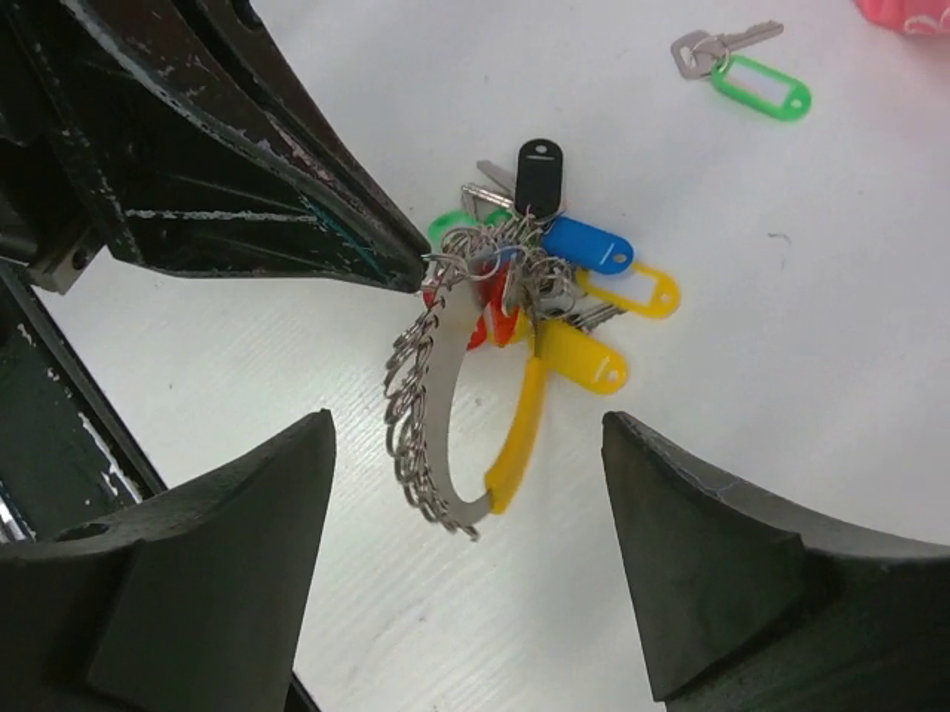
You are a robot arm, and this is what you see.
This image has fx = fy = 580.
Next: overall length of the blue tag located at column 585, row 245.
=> 4.2 centimetres
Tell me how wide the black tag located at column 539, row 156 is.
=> 2.2 centimetres
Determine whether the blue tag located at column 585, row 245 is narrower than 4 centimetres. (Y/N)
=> Y
